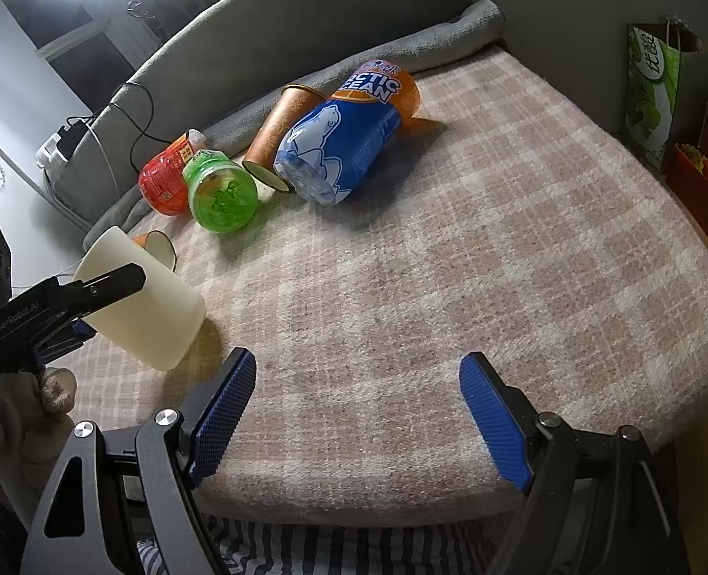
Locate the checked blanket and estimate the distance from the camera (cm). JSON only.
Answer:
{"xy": [480, 266], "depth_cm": 15.7}

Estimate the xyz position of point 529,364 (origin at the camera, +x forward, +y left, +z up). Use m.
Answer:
(0.123, -0.079, -0.036)

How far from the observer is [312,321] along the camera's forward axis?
0.190 m

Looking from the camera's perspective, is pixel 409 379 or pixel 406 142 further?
pixel 406 142

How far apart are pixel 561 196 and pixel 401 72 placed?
0.153 meters

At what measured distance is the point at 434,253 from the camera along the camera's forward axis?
17.4cm

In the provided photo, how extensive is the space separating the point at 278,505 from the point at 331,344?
10.2 centimetres

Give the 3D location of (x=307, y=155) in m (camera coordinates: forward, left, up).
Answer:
(0.188, 0.030, 0.084)

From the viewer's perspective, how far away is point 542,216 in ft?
0.498

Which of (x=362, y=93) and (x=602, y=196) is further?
(x=362, y=93)

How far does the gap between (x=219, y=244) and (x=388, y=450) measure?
24.4 centimetres

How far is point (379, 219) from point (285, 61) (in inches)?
11.24

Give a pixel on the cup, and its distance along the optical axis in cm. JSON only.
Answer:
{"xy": [147, 301], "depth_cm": 17.1}

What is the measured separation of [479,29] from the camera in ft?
0.751

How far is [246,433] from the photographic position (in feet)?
0.557

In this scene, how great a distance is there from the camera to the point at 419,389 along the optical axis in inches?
5.60

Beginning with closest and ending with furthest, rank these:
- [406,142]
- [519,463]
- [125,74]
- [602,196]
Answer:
[519,463] → [602,196] → [406,142] → [125,74]

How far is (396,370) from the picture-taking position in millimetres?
152

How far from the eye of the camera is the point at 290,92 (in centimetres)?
23.4
